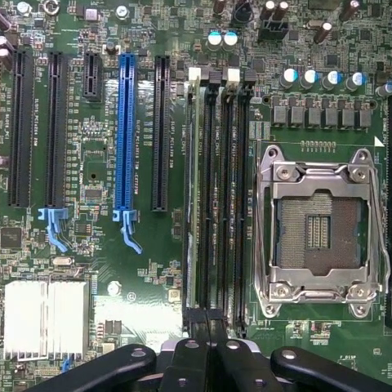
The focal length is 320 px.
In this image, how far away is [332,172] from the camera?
0.19 metres

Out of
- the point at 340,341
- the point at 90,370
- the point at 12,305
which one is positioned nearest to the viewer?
the point at 90,370

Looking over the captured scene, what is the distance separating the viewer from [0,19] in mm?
180

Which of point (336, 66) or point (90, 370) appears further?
point (336, 66)

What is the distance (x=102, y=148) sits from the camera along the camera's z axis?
190mm

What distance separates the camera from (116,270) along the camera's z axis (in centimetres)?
18.8

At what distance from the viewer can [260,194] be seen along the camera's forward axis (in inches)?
7.55

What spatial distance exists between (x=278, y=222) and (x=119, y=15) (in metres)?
0.16

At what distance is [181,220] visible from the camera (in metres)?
0.19

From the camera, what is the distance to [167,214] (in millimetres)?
191

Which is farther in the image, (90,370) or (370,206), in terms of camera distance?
(370,206)

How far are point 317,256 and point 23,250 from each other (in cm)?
17.4

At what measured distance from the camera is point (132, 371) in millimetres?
84

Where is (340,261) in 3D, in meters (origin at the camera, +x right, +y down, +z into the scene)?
(0.086, 0.039, 0.193)

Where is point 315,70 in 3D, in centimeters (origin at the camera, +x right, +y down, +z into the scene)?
(7.3, -7.7, 19.8)

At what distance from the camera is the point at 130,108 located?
184 mm

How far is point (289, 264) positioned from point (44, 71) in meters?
0.19

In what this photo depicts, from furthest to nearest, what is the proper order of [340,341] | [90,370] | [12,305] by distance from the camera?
[340,341] → [12,305] → [90,370]

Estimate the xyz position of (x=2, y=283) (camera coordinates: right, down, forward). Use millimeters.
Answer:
(-114, 52, 184)

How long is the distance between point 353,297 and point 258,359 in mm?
125

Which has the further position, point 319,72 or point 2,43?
point 319,72

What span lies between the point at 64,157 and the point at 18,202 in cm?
3.6

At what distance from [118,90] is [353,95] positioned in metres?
0.14
